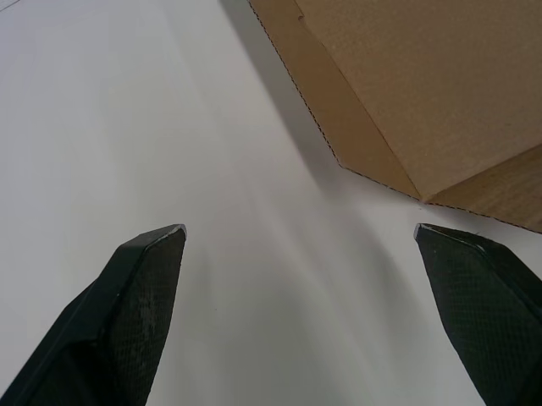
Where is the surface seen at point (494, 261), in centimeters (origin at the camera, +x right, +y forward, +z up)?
(4.6, 6.9, -1.2)

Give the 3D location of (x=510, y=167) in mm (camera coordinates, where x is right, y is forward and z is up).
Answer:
(95, 133, 14)

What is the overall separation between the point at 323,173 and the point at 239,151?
4.4cm

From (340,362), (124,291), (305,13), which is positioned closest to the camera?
(124,291)

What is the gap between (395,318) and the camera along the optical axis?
0.427ft

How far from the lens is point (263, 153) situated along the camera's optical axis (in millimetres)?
166

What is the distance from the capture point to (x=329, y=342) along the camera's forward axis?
13.4 centimetres

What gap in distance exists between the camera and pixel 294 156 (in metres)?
0.16

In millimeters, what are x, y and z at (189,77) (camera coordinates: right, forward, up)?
(-48, 190, 72)

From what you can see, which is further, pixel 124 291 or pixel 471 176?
pixel 471 176

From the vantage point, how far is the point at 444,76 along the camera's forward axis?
0.494 feet

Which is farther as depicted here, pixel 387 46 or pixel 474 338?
pixel 387 46

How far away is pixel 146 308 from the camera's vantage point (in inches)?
2.73

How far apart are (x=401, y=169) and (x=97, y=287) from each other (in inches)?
4.85

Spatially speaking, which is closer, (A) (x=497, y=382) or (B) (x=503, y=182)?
(A) (x=497, y=382)

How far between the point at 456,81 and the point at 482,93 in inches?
0.47

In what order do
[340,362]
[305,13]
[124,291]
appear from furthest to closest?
[305,13], [340,362], [124,291]

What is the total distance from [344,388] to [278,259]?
57 millimetres

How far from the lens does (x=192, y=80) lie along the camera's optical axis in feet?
0.62

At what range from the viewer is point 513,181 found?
13.1cm

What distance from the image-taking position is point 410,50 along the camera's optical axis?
15.9 centimetres

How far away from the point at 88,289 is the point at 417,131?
13.8 cm

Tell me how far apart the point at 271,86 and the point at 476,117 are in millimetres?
98
